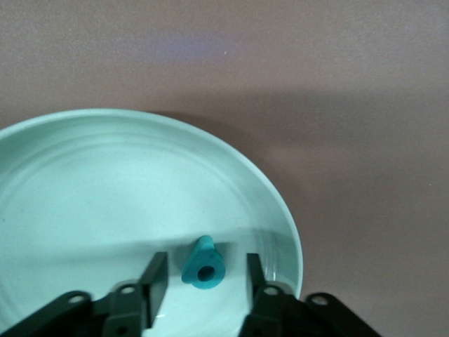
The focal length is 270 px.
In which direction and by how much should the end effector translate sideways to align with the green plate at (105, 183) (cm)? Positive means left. +5.6
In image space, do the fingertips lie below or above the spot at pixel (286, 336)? above
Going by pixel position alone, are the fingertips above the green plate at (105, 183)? no
